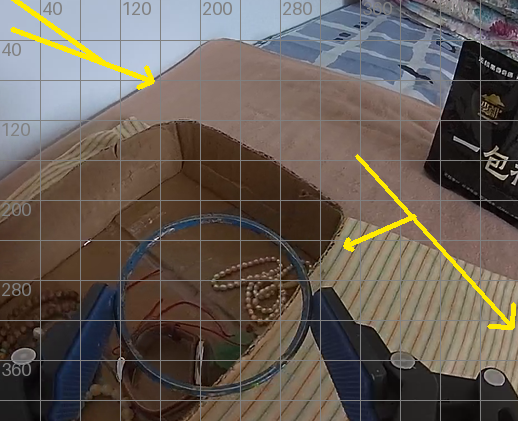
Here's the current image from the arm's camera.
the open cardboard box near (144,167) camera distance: 11.0 inches
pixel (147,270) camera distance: 9.7 inches
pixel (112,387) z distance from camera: 7.1 inches
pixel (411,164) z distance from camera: 14.1 inches
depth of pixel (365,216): 11.9 inches
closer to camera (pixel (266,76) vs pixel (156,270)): Pixel (156,270)
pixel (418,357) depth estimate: 8.3 inches
